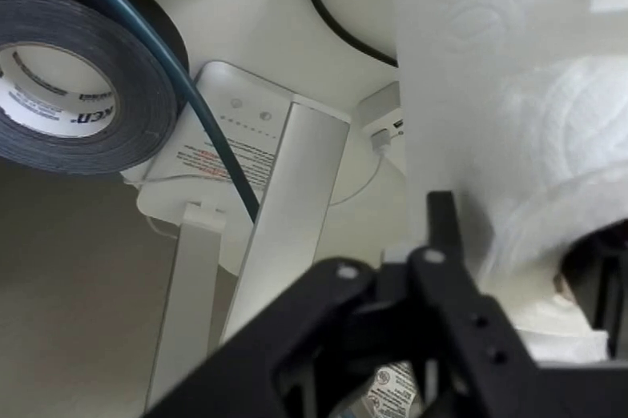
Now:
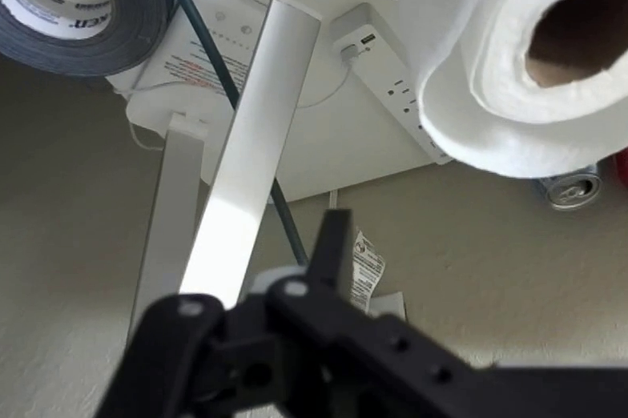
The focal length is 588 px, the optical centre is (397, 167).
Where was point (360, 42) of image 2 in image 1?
[392, 126]
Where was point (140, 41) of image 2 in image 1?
[148, 136]
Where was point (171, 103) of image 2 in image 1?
[185, 195]
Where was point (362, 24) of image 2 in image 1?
[394, 107]
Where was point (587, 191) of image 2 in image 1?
out of view
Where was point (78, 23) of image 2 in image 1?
[80, 118]
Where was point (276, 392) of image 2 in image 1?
on the gripper
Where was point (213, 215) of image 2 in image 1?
hidden
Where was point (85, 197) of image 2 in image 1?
[100, 276]
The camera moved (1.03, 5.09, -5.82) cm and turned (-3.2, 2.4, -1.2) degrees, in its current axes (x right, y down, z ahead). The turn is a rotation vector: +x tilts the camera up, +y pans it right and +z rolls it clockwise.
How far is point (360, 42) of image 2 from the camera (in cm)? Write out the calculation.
Match in image 1: (392, 126)
Lens distortion: small
Without the rotation = (392, 126) rotated by (3.2, -2.4, 1.2) degrees = (368, 92)
Disparity in y = 92 - 42 = 50 px
Pixels from centre = 92 - 167 = -75 px
Depth = (focal length · move down - pixels from centre · move ahead) / disparity = (588 · 5.09 - (-75) · (-5.82)) / 50 = (2992.92 - 436.5) / 50 = 2556.42 / 50 = 51.1 cm
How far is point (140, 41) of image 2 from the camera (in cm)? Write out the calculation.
Match in image 1: (148, 136)
Lens distortion: small
Without the rotation = (148, 136) rotated by (3.2, -2.4, 1.2) degrees = (118, 96)
Disparity in y = 96 - 41 = 55 px
Pixels from centre = 96 - 167 = -71 px
Depth = (focal length · move down - pixels from centre · move ahead) / disparity = (588 · 5.09 - (-71) · (-5.82)) / 55 = (2992.92 - 413.22) / 55 = 2579.7 / 55 = 46.9 cm
